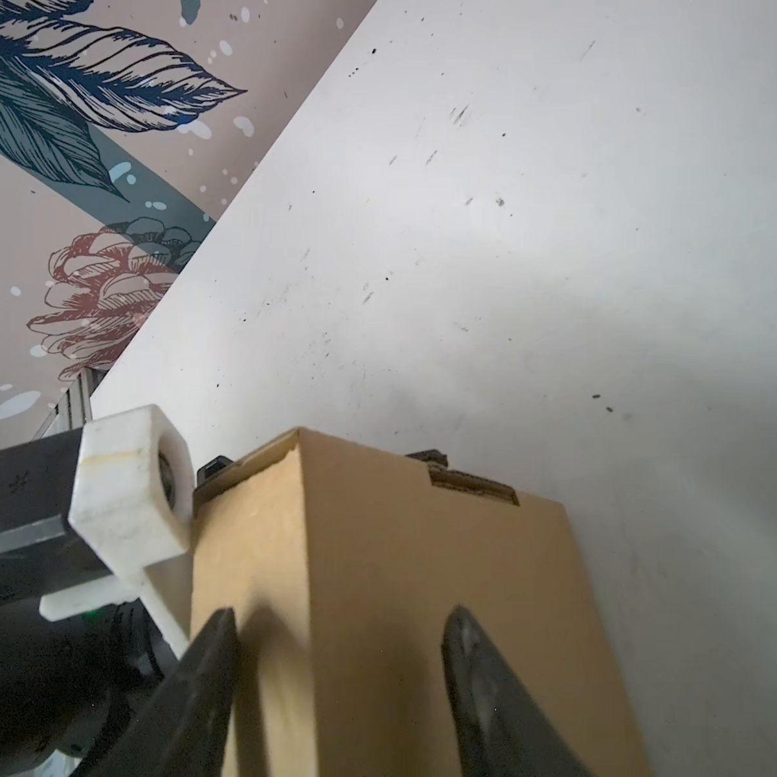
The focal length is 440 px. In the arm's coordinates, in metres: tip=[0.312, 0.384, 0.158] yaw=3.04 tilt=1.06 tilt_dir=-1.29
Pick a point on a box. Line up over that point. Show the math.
Box: pixel (313, 570)
Going straight down, the gripper lands at: (344, 632)
Offset right in the picture ≈ 0.001 m
Offset up in the picture ≈ 0.011 m
Picture right, in the arm's axes = (cos(yaw), sin(yaw)) = (cos(3.04), sin(3.04)) = (-0.995, 0.101)
Picture up, in the arm's axes = (-sin(yaw), cos(yaw)) = (-0.101, -0.995)
Move = offset right * picture right + offset up * picture up = 0.001 * (-0.995, 0.101) + 0.011 * (-0.101, -0.995) = (-0.002, -0.011) m
New position = tip + move = (0.312, 0.384) + (-0.002, -0.011) = (0.310, 0.373) m
Distance to move = sqrt((-0.002)^2 + (-0.011)^2) = 0.011 m
Lined up to begin with (within 0.02 m)? 0.011 < 0.02, so yes
